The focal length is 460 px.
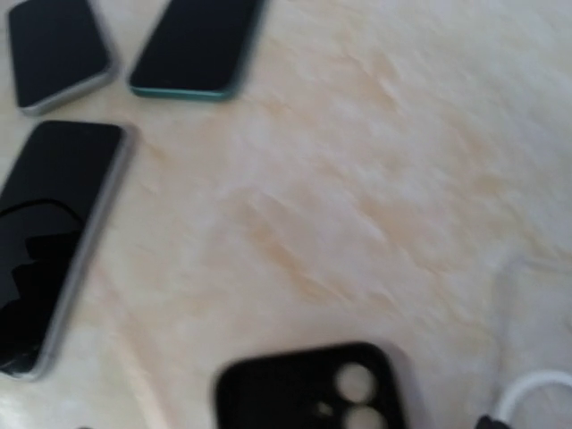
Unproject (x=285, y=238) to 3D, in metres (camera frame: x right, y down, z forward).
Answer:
(0.002, 0.011, 0.221)

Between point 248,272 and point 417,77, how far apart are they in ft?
0.517

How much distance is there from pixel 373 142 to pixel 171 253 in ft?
0.400

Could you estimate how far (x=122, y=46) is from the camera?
0.301 meters

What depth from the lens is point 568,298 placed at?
0.195 metres

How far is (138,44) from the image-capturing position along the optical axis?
301mm

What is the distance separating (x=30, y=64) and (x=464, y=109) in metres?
0.289

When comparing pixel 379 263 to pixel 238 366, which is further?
pixel 379 263

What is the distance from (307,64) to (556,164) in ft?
0.521

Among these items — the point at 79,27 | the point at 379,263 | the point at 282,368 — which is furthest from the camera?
the point at 79,27

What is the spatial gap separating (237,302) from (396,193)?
0.316 ft

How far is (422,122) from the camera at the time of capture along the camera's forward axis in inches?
9.79

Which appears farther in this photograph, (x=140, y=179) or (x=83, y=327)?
(x=140, y=179)

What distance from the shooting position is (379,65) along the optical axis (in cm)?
27.2

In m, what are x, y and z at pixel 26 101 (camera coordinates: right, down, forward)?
(-0.166, -0.074, 0.269)

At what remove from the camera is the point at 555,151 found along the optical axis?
23.4cm

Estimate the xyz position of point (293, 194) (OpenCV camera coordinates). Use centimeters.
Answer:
(0.6, -1.0, 23.3)

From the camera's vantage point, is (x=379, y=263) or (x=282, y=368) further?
(x=379, y=263)

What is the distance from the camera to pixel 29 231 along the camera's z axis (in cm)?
22.4

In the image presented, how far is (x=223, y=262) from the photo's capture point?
0.218 metres

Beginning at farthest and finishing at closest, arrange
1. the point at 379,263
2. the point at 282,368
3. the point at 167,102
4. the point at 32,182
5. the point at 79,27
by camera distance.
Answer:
the point at 79,27, the point at 167,102, the point at 32,182, the point at 379,263, the point at 282,368

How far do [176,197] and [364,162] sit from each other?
0.331ft

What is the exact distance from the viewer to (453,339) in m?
0.192
